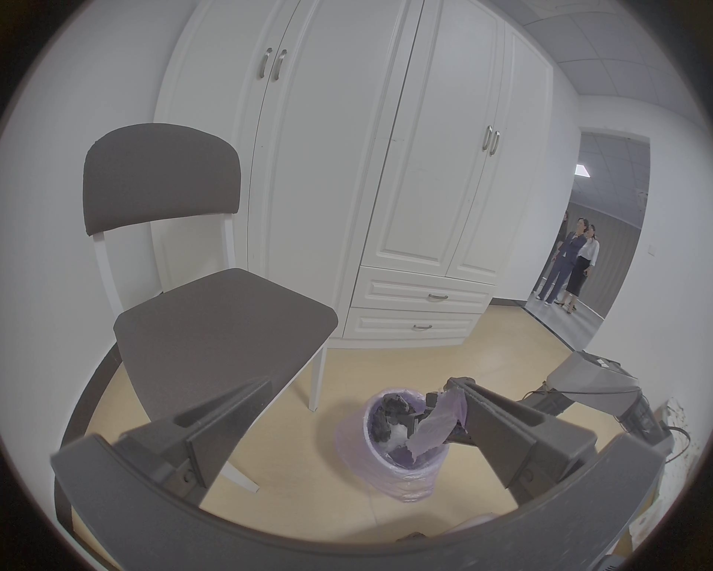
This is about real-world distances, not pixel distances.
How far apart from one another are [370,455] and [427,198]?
775mm

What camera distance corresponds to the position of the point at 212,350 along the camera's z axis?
0.254m

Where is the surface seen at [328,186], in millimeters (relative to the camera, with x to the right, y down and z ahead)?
(-85, -311, 552)

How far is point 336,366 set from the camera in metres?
0.818

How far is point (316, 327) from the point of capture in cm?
37.4

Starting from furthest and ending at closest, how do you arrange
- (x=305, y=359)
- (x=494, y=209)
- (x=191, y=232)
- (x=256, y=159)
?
(x=494, y=209) → (x=191, y=232) → (x=256, y=159) → (x=305, y=359)

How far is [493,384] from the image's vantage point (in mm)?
851

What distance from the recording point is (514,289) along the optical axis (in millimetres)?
1819

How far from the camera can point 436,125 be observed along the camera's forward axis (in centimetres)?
50.0

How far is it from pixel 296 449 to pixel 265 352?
0.444 metres

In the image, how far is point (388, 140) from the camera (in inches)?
20.11

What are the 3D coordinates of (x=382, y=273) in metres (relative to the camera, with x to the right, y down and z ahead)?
(0.103, -0.053, 0.741)

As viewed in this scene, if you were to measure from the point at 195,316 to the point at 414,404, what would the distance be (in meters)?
0.586

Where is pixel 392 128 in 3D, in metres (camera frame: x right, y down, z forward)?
(0.115, -0.493, 0.492)

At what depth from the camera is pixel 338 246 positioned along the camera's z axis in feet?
2.157

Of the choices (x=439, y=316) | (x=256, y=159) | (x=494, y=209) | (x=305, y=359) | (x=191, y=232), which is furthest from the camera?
(x=439, y=316)

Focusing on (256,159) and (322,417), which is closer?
(256,159)

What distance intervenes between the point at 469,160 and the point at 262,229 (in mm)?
780

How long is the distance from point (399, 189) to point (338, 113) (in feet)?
0.999

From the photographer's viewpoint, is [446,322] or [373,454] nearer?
[373,454]

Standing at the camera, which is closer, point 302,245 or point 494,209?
point 302,245

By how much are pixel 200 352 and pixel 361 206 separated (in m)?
0.578

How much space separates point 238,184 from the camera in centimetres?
43.7
